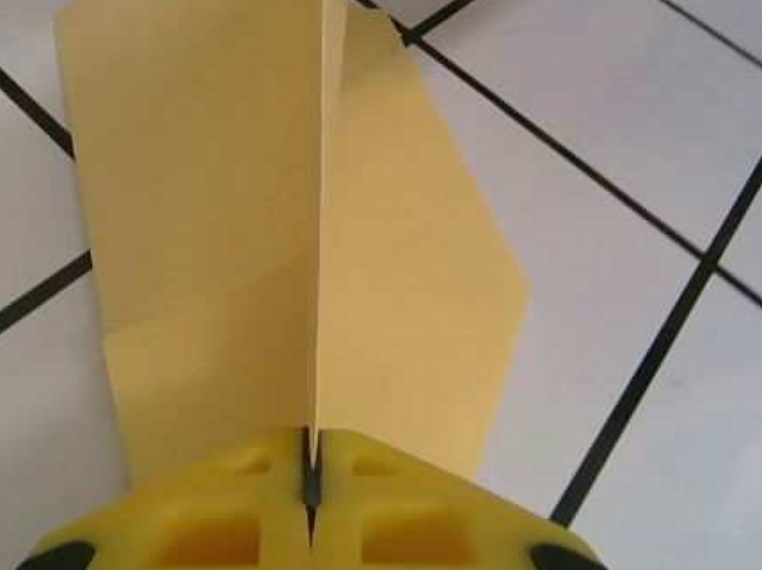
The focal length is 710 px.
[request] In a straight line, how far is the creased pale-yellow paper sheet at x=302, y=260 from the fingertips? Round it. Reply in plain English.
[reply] The creased pale-yellow paper sheet at x=302, y=260 lies roughly 6 centimeters from the fingertips.
